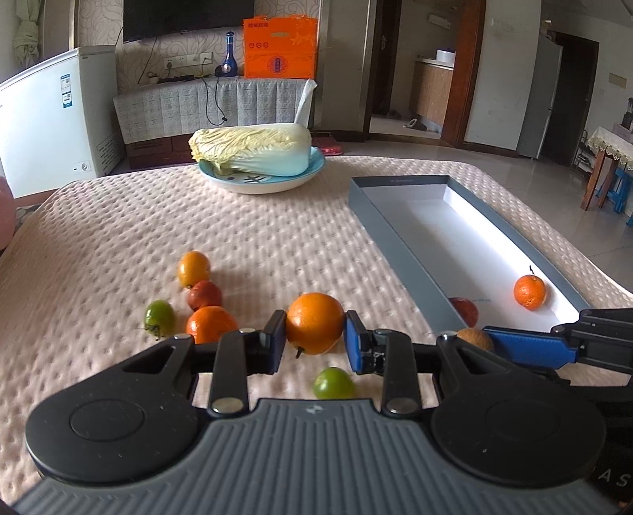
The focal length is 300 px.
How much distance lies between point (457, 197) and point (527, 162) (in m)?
3.182

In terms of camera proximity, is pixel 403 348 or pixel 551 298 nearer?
pixel 403 348

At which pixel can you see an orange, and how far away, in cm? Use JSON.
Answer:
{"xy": [315, 328], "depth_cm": 13.6}

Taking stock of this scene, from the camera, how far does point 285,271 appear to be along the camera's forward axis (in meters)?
0.291

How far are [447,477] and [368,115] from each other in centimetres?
234.5

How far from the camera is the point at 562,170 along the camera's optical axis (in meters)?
2.713

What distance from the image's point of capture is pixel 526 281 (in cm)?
25.0

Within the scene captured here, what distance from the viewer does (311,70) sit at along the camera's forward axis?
1.460 m

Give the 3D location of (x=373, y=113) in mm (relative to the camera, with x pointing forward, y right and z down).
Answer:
(3156, 674, -1579)

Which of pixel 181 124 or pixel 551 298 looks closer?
pixel 551 298

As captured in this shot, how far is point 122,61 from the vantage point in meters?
1.429

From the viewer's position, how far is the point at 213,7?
1.339 metres

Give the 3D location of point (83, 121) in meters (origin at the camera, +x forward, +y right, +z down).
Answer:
(1.123, -1.263, -0.694)

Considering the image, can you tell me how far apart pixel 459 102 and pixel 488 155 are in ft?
2.044

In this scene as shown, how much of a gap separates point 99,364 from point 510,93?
322.9 centimetres

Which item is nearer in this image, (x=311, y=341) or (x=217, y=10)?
(x=311, y=341)

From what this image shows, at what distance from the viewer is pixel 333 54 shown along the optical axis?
174.2 centimetres

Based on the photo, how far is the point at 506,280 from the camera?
29.1 centimetres
